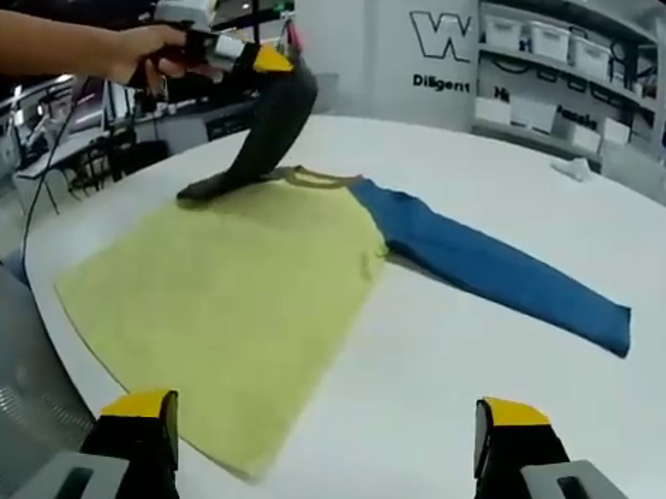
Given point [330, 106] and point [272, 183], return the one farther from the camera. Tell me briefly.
Of point [330, 106] and point [272, 183], the one sitting further away is point [330, 106].
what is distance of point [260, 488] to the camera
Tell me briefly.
Measured from the camera, point [260, 488] is 12.5 centimeters away.
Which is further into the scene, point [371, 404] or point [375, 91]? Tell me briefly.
Comparing how far point [371, 404] and point [375, 91] are from the camera, the farther is point [375, 91].
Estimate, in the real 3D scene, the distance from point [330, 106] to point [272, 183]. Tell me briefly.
The distance from point [330, 106] to point [272, 183] is 214.0 centimeters.
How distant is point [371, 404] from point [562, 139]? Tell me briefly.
The straight-line distance between point [562, 139] and point [371, 404] is 241.0 centimeters.
